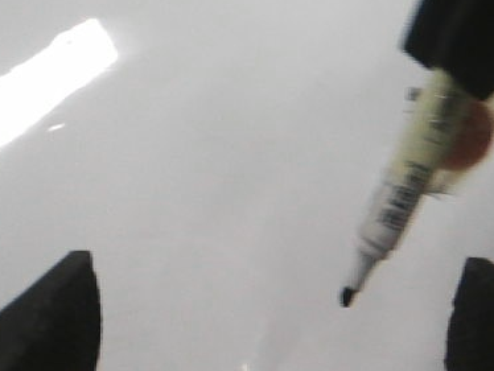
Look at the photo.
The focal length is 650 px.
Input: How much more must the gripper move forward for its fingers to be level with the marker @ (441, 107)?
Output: About 9 centimeters along the axis.
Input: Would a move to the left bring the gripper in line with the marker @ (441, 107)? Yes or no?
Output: No.
